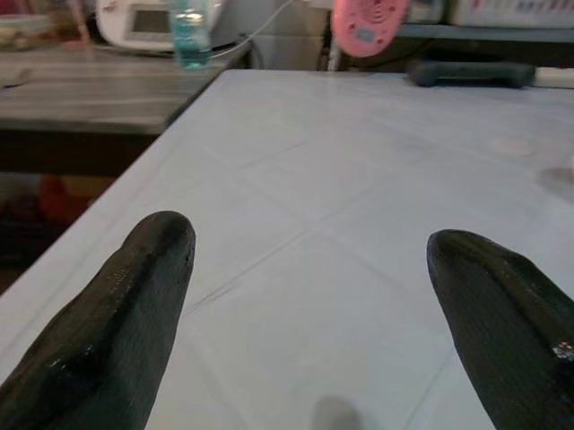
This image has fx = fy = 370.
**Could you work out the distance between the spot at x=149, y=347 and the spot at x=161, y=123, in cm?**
40 centimetres

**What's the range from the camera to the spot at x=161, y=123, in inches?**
17 inches

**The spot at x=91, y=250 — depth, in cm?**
22 centimetres

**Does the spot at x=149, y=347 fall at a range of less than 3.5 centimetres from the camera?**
No

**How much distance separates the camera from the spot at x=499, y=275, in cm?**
7 centimetres

